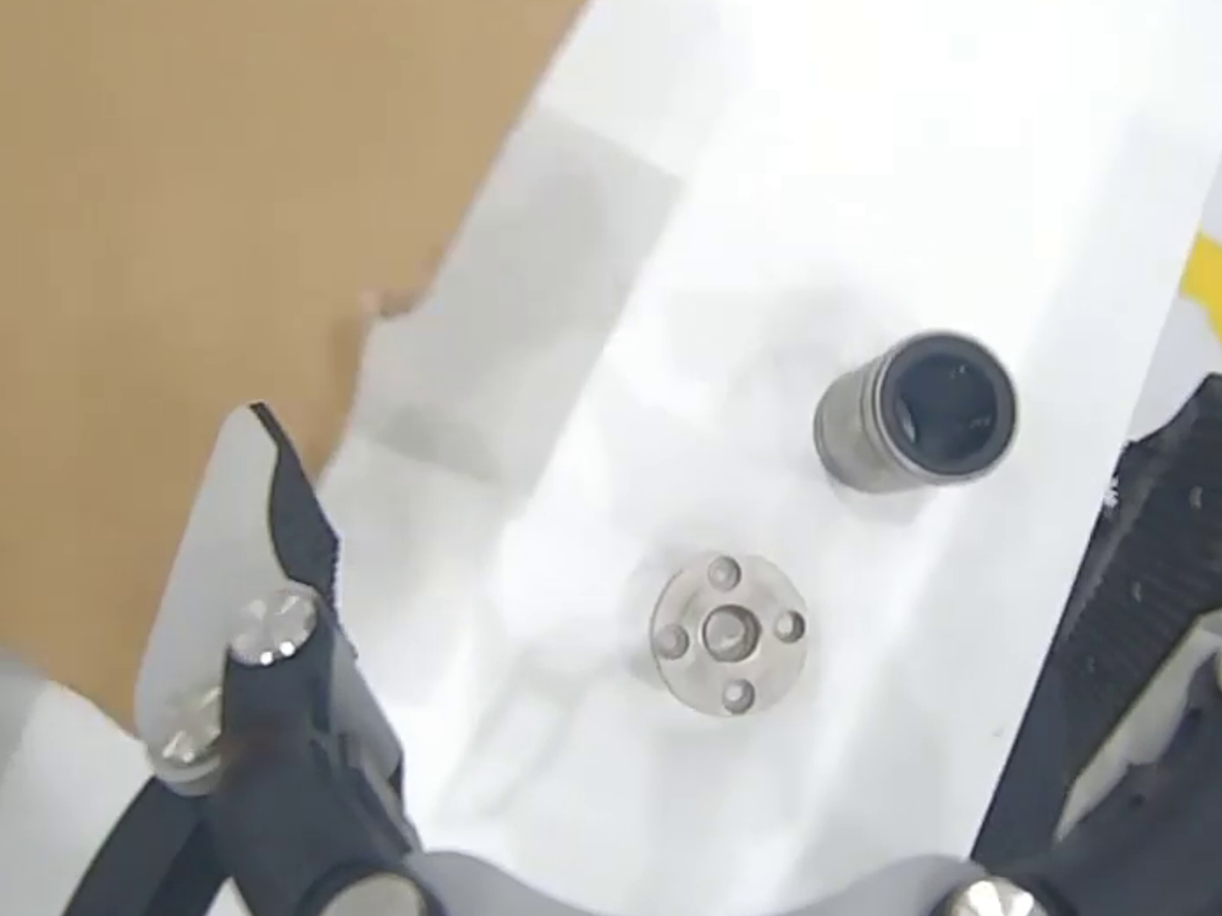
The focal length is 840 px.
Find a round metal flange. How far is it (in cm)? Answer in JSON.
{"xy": [732, 633], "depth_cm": 29.6}
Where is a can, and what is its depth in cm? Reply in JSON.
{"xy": [920, 415], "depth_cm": 27.8}
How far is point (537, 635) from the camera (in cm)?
30.3
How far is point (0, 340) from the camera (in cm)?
13.9
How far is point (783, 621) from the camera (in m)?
0.298
